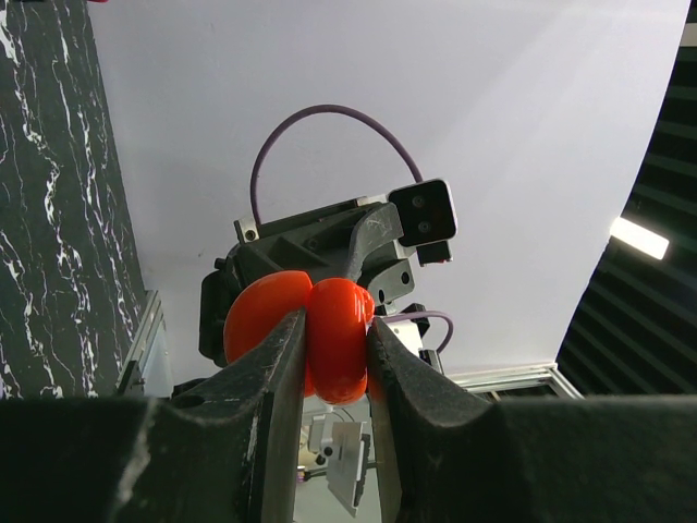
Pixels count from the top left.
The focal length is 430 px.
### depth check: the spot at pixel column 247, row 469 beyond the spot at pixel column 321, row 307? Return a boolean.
false

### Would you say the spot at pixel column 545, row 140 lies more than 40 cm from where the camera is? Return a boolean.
true

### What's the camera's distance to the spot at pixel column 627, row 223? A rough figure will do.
Depth: 202 cm.

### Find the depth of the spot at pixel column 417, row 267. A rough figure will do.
I'd estimate 86 cm.

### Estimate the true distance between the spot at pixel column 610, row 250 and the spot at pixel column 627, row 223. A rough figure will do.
25 cm

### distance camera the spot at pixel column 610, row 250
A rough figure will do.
Maybe 224 cm.

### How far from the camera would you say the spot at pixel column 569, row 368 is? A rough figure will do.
252 cm or so.

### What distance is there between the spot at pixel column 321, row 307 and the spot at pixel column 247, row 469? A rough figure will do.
Around 8 cm, point to point.

